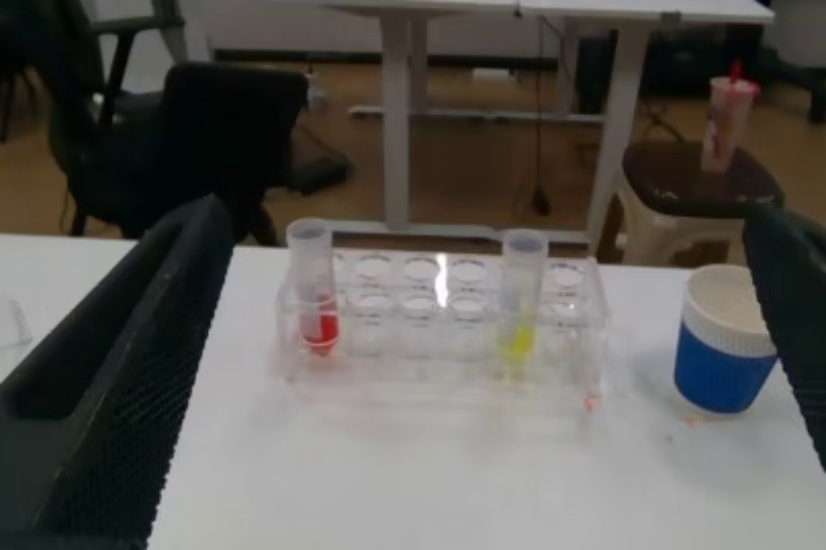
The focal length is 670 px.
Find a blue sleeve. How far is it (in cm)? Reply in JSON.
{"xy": [724, 342], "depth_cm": 43.5}
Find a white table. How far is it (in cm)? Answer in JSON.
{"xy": [463, 487], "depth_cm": 42.9}
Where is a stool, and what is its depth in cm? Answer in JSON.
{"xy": [700, 182], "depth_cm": 132.1}
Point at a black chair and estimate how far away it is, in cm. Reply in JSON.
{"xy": [189, 129], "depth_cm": 112.9}
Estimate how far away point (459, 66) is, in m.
3.353
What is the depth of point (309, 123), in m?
2.720
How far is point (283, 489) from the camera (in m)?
0.426
